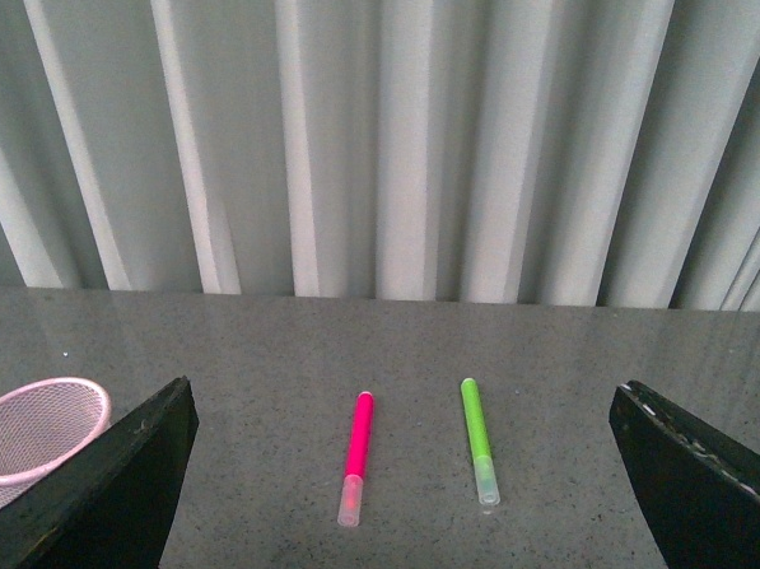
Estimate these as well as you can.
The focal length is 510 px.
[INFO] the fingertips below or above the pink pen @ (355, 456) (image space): above
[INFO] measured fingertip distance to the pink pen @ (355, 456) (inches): 13.2
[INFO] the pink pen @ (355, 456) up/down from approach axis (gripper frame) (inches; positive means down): 10.3
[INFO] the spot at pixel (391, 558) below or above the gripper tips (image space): below
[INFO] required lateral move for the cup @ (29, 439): left
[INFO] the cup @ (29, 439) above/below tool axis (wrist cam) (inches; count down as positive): 8.1
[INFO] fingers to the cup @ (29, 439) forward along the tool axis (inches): 6.9
